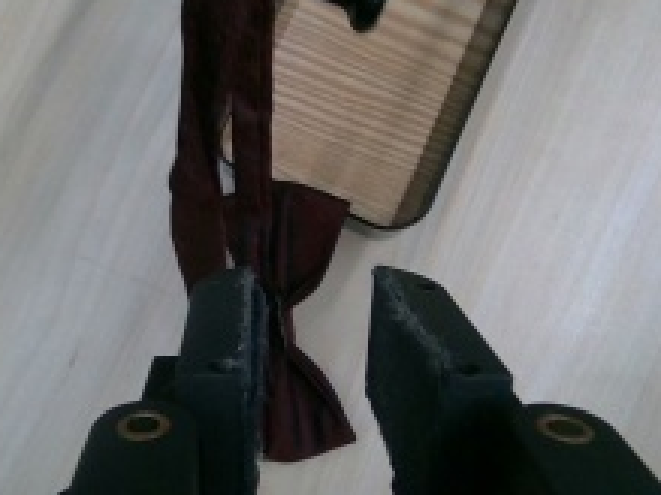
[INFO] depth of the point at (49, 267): 29 centimeters
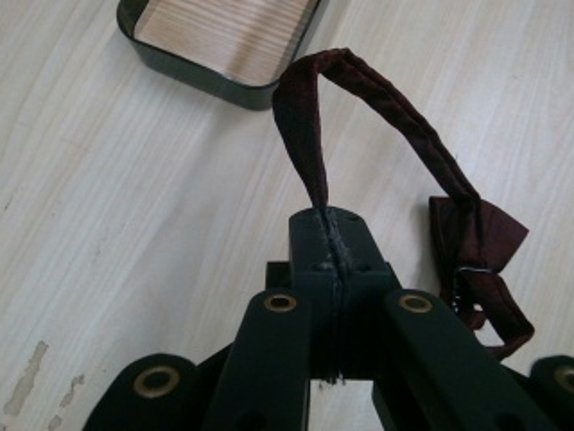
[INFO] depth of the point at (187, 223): 22 centimeters
